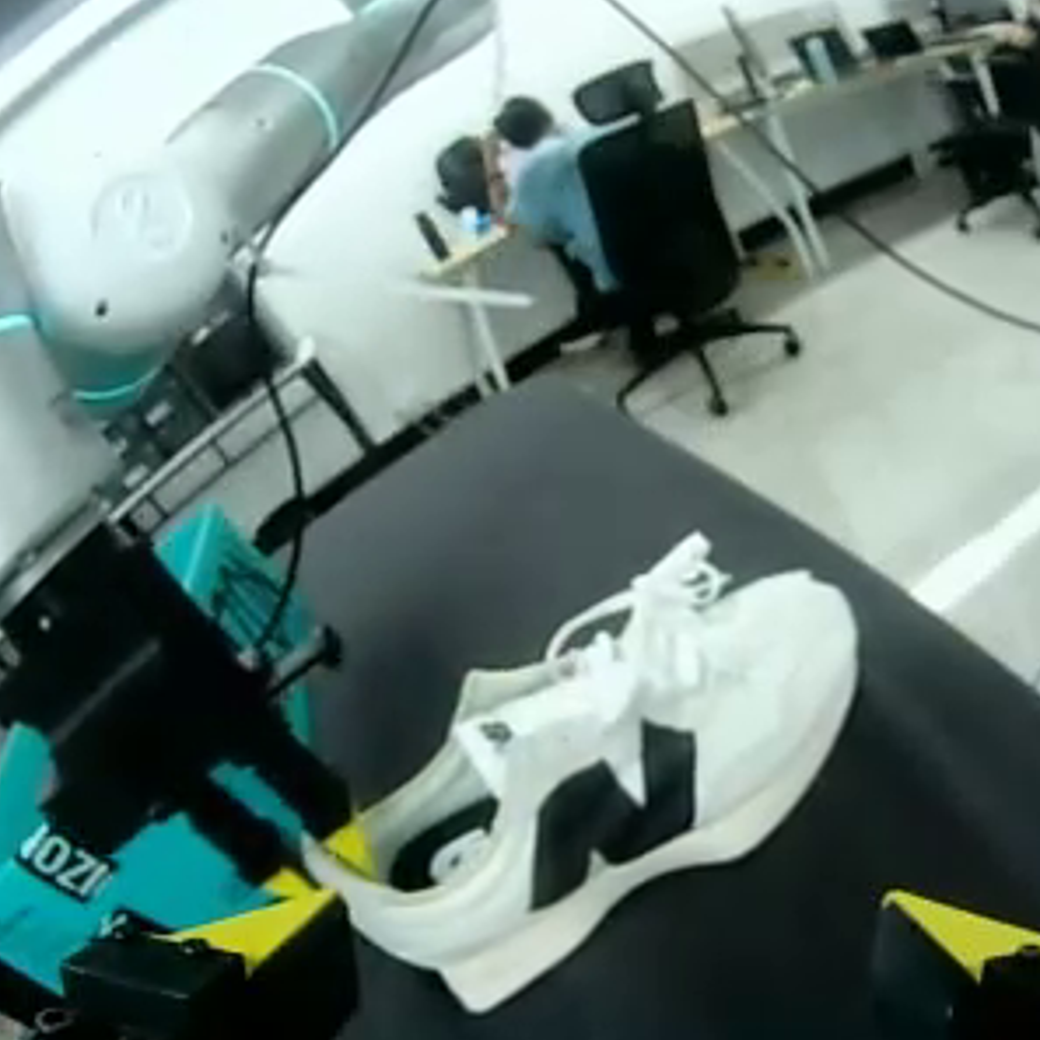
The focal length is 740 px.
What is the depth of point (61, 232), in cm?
20.0
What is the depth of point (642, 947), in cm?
32.6
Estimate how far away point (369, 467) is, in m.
3.171
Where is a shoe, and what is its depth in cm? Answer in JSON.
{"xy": [604, 768], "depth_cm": 31.4}
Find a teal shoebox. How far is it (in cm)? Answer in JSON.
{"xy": [36, 901], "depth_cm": 36.6}
